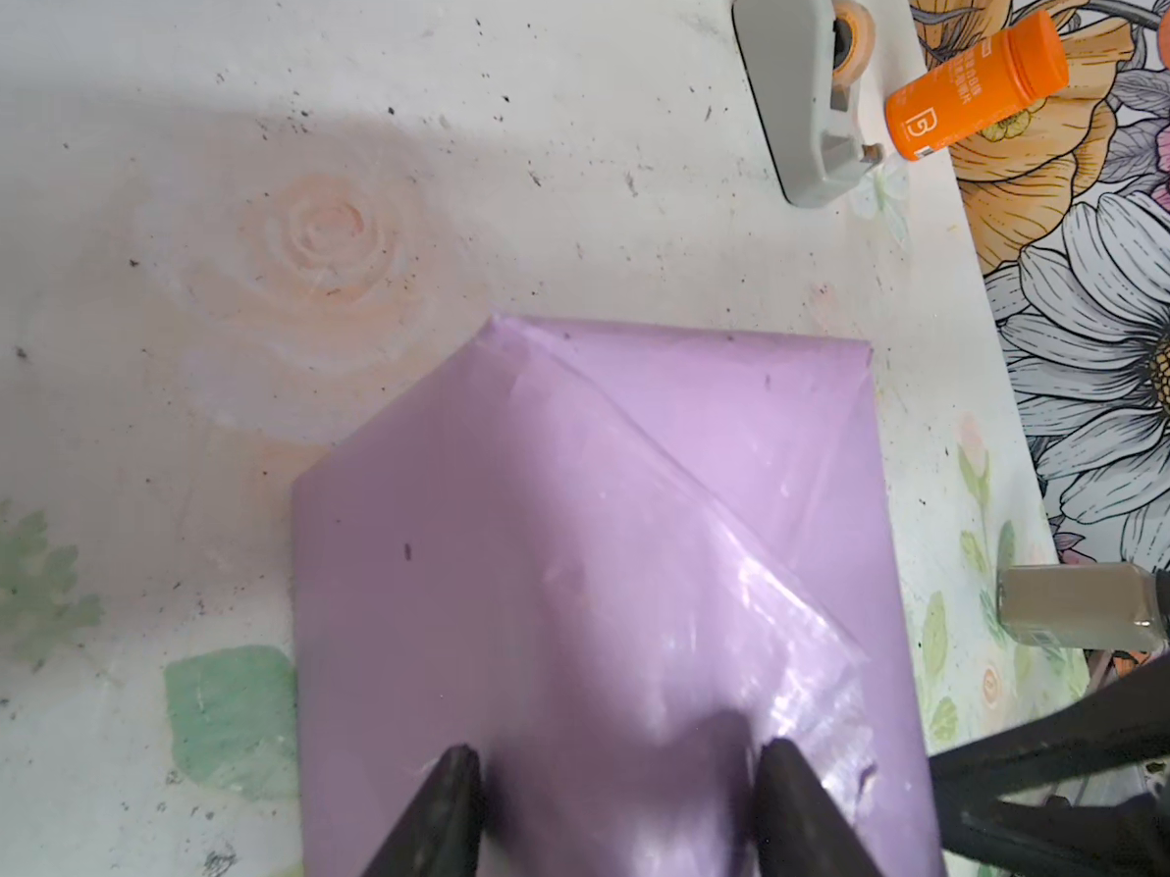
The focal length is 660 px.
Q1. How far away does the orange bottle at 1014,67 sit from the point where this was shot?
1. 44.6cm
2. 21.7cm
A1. 1

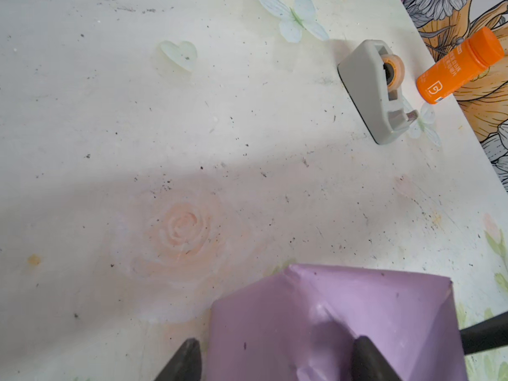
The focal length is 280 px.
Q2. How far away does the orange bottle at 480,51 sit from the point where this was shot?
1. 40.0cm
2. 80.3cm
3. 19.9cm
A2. 1

